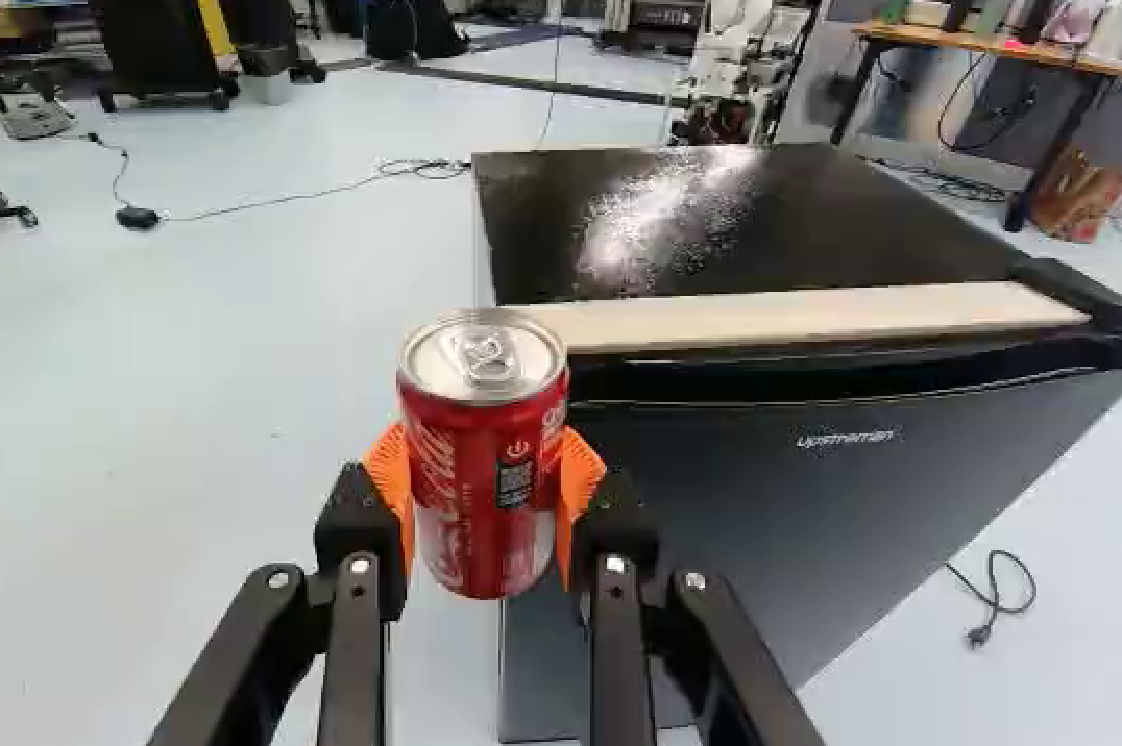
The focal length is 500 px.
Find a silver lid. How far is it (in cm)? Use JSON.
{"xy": [486, 355], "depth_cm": 17.4}
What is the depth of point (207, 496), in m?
1.136
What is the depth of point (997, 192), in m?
2.649
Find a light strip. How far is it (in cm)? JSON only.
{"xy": [808, 319], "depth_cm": 35.7}
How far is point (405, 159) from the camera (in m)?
2.873
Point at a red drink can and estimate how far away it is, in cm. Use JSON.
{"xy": [486, 467], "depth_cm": 16.8}
